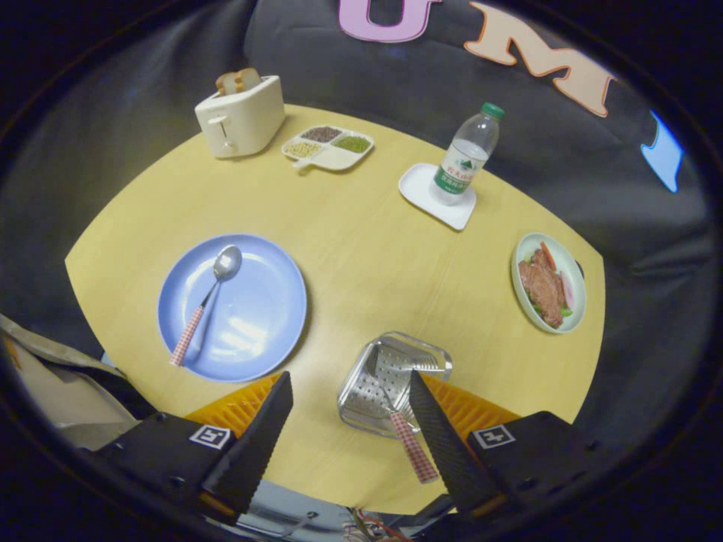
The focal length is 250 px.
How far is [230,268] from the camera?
1.023ft

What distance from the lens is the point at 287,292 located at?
0.308 metres

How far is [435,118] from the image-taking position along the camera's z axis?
1.576 ft

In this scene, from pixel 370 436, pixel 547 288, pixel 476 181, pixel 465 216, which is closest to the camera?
pixel 370 436

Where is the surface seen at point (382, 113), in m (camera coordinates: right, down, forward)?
(0.059, -0.495, 0.539)

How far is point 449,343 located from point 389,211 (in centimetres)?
25.1

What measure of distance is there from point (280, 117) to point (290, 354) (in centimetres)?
57.7

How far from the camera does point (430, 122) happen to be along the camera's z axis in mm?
498

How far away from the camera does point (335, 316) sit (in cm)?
31.2

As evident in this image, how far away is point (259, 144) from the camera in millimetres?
409

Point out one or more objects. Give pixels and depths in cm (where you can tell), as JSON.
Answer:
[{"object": "blue plate", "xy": [248, 331], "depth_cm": 28.7}, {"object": "water bottle", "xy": [467, 154]}, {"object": "spoon", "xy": [207, 297], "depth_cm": 28.8}, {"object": "fork", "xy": [413, 446], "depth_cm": 13.9}, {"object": "toaster", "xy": [241, 117], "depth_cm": 32.0}, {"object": "divided snack tray", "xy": [329, 145], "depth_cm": 43.5}]

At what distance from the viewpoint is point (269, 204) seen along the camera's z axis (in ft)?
1.240

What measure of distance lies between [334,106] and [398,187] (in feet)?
1.491

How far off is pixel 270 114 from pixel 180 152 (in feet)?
0.934

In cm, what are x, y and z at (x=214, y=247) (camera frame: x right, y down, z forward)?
(-21.0, -4.1, 30.8)

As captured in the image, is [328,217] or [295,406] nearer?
[295,406]

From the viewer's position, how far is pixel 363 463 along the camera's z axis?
22.9 cm

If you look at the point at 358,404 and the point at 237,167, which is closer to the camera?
the point at 358,404
